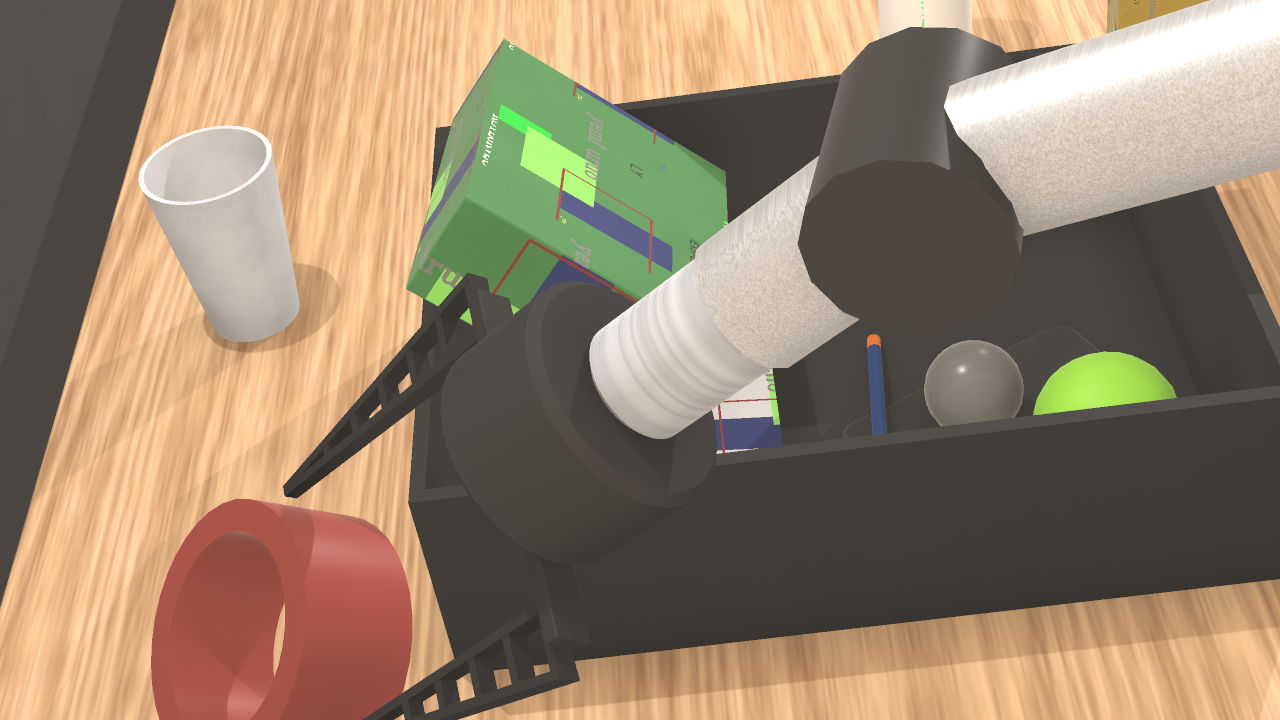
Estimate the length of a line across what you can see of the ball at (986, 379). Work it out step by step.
Real size: about 4.9 cm
Endpoints: (924, 387), (1020, 375)
Size in pixels = sqrt((1020 - 924)^2 + (387 - 375)^2) = 97 px
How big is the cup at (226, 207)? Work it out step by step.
Real size: about 12.8 cm
Endpoints: (189, 132), (286, 326)
Size in pixels = sqrt((286 - 189)^2 + (326 - 132)^2) = 217 px
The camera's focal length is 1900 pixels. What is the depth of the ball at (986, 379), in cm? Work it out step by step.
Depth = focal length * real size / size in pixels = 1900 * 4.9 / 97 = 96.0 cm
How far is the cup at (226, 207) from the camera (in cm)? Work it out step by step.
Depth = focal length * real size / size in pixels = 1900 * 12.8 / 217 = 112.1 cm
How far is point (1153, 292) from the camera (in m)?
1.068
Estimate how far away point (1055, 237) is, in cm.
111.5
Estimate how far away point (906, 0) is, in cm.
121.1
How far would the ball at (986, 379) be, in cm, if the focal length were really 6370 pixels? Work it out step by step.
Depth = focal length * real size / size in pixels = 6370 * 4.9 / 97 = 321.8 cm
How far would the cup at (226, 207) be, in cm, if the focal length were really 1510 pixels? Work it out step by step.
Depth = focal length * real size / size in pixels = 1510 * 12.8 / 217 = 89.1 cm
